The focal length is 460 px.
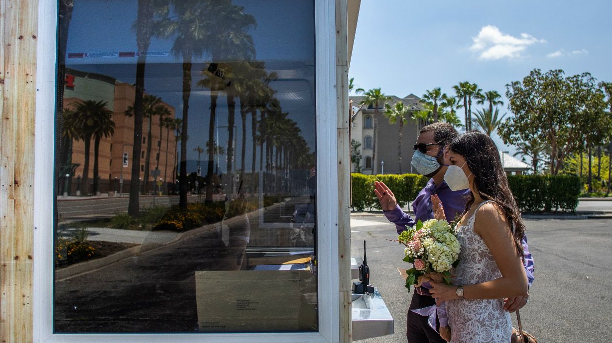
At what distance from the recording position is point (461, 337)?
2.07 m

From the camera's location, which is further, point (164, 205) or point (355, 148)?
point (355, 148)

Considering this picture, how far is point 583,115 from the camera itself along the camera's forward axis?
22271mm

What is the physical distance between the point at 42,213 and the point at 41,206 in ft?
0.11

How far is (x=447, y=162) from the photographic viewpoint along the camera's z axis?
268cm

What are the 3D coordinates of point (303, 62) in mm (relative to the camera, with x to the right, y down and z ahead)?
(-12, -524, 2226)

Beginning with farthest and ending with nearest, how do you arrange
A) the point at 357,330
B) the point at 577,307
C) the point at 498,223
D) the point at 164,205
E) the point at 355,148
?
the point at 355,148, the point at 577,307, the point at 164,205, the point at 357,330, the point at 498,223

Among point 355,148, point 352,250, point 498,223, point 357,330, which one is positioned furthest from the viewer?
point 355,148

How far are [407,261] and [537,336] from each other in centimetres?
350

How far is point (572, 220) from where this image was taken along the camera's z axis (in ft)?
59.0

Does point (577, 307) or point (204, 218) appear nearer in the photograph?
point (204, 218)

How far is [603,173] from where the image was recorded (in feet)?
176

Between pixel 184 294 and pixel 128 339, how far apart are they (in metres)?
0.38

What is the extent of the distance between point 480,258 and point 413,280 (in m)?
0.31

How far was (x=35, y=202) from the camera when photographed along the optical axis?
201 cm

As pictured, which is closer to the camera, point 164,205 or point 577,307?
point 164,205

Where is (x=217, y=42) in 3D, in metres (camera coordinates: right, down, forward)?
(-0.43, -0.63, 2.25)

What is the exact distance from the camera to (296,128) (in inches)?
104

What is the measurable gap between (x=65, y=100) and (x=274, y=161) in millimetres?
1434

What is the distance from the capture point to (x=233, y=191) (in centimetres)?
358

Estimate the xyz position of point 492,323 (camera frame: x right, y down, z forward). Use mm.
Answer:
(818, 668, 2020)

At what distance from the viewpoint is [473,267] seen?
2.05m

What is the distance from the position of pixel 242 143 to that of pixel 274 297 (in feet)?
5.21
